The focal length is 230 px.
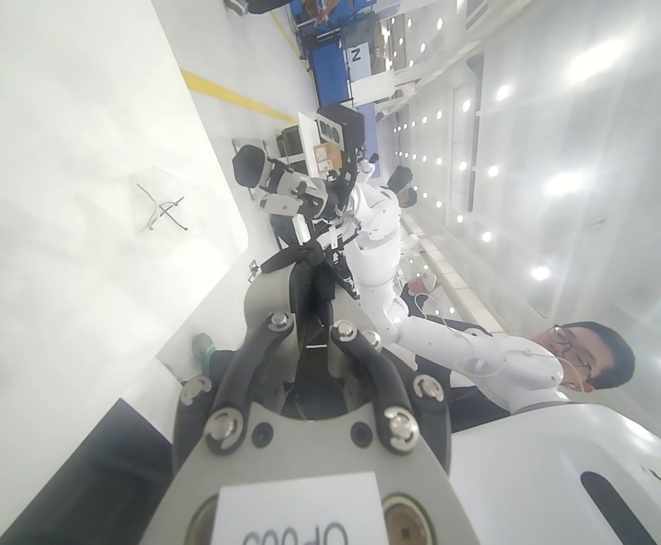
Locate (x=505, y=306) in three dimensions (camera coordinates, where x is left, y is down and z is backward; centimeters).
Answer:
(-390.4, 75.3, -477.9)

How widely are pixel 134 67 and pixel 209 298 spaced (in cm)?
122.4

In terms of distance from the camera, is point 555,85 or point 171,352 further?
point 555,85

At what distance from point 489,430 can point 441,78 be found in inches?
305.50

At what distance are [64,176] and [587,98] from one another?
5372 mm

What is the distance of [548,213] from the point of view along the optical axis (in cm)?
377.8

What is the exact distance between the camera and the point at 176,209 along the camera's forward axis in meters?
0.406

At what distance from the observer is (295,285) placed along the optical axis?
116mm

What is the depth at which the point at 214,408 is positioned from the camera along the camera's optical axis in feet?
0.216

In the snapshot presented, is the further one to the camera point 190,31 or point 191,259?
point 190,31

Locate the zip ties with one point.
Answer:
(163, 208)

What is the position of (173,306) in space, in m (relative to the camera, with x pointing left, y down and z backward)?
(0.233, 0.058, -0.372)

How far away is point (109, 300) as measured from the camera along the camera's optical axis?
0.284 metres

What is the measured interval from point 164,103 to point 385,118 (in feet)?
24.464

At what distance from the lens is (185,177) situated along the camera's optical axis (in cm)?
43.7

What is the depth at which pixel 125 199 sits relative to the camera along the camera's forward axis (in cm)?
32.0

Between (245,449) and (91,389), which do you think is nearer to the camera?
(245,449)

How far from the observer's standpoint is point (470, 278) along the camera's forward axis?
563.2cm
